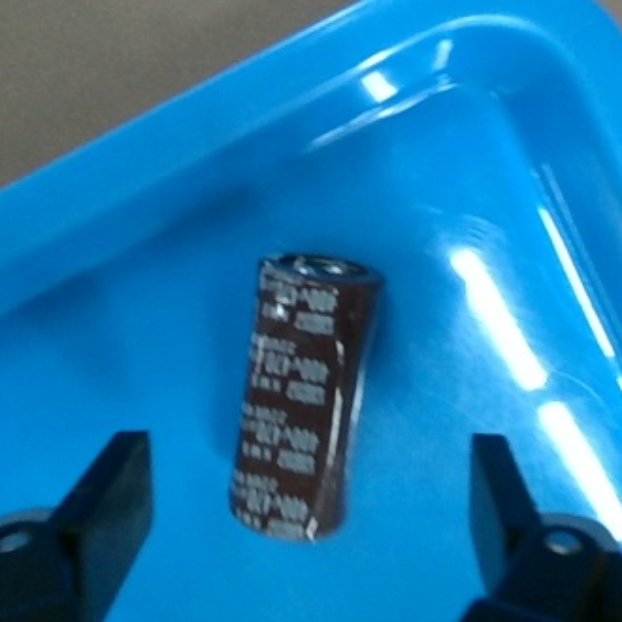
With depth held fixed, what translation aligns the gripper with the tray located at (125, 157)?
3.6 cm left, 7.5 cm up
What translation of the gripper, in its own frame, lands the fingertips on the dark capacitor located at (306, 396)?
0.0 cm left, 2.3 cm up, 0.4 cm back
